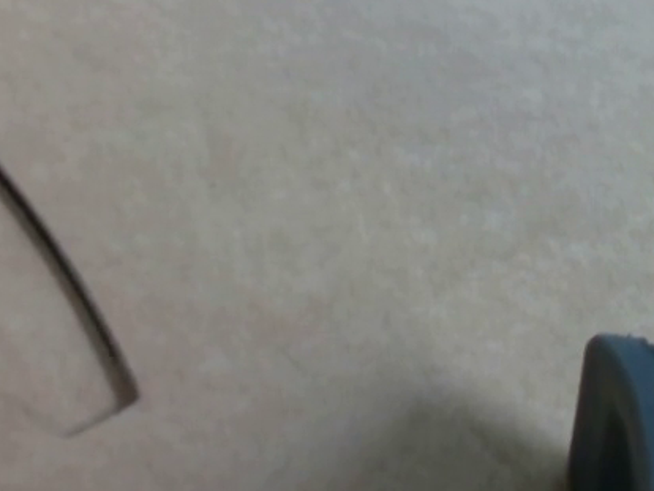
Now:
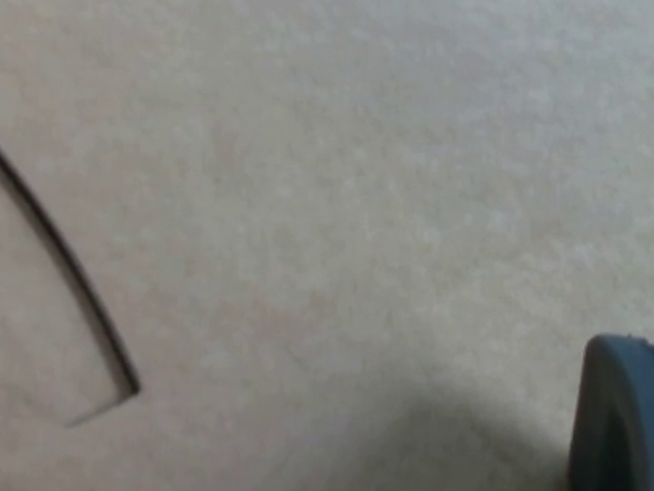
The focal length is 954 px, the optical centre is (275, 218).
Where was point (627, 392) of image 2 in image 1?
on the gripper
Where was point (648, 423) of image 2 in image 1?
on the gripper
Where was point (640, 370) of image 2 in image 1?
on the gripper
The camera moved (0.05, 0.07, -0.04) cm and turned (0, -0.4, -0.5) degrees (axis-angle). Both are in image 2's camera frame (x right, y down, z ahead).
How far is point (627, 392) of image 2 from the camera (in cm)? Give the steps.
In image 1: it moves with the camera, so can't triangulate
Depth by eye ≈ 9.7 cm
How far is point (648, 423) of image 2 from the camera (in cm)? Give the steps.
In image 1: it moves with the camera, so can't triangulate
Depth by eye ≈ 8.9 cm
